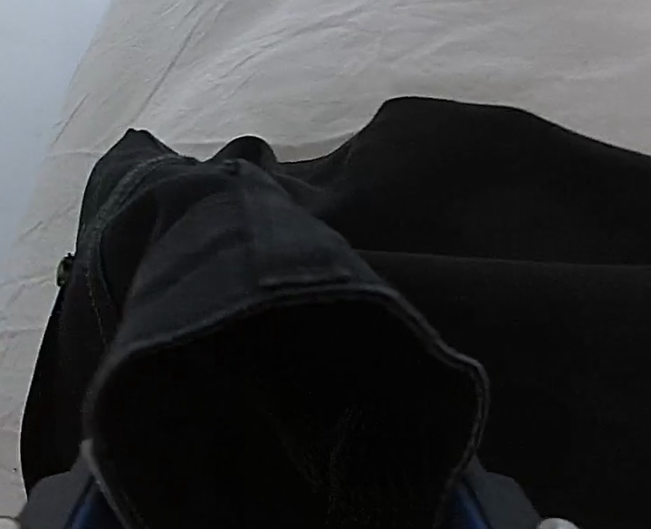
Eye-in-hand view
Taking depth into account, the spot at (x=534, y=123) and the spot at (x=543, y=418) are 9.9 cm apart.
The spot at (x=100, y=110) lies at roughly 34.9 cm from the camera.
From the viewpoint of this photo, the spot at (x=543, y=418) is 13.7 cm away.
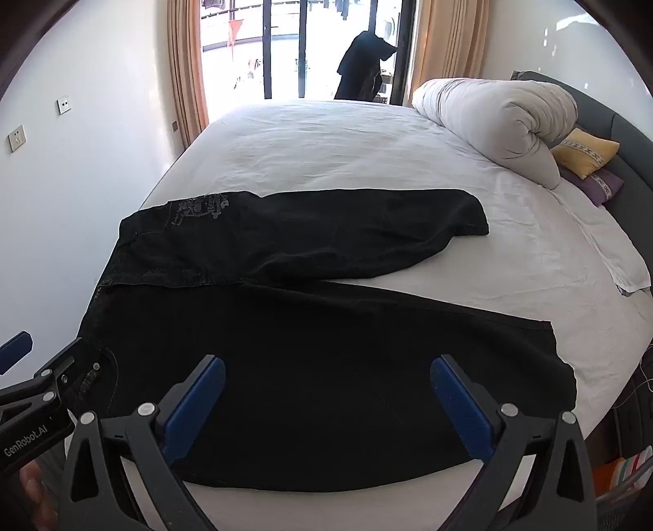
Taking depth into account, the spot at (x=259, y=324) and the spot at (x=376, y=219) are 23.2 cm apart.
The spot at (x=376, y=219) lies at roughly 35.7 cm from the camera.
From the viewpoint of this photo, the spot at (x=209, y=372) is 9.1 cm away.
